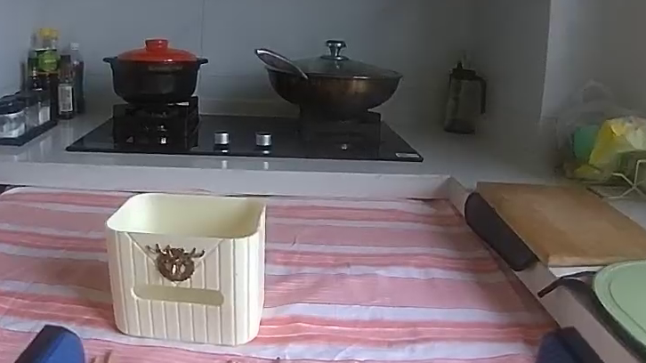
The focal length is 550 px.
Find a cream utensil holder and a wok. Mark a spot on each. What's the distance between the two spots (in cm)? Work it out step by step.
Cream utensil holder: at (187, 269), depth ≈ 52.0 cm
Wok: at (332, 82), depth ≈ 113.5 cm
Difference across the image ≈ 32.3 cm
Depth difference = 113.5 - 52.0 = 61.5 cm
Distance = sqrt(difference across the image^2 + depth difference^2) = sqrt(32.3^2 + 61.5^2) = 69.5 cm
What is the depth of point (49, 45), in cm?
134.9
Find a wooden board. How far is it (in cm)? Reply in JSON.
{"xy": [572, 233], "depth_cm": 68.3}
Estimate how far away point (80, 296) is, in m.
0.609
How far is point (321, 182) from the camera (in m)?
1.002
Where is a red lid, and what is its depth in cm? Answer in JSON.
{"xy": [157, 53], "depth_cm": 119.0}
